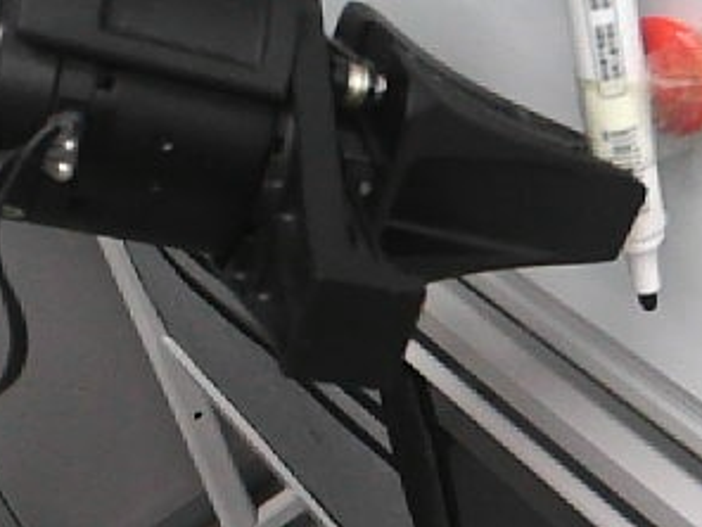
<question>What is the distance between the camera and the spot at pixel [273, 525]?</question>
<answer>About 135.8 centimeters from the camera.</answer>
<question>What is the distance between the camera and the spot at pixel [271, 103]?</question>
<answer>About 22.3 centimeters from the camera.</answer>
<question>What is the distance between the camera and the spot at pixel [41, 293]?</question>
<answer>About 106.4 centimeters from the camera.</answer>
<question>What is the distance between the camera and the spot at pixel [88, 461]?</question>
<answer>About 120.9 centimeters from the camera.</answer>
